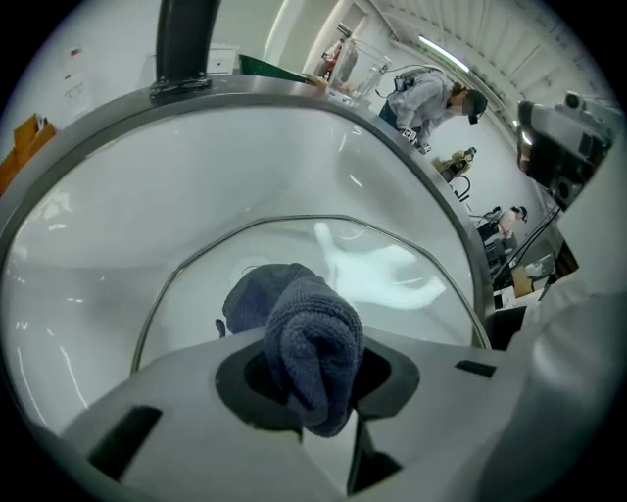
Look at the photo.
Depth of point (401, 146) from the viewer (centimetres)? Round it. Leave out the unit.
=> 19
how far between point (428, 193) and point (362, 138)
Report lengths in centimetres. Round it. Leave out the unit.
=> 13
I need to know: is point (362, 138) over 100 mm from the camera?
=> Yes
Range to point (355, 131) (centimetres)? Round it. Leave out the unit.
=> 18
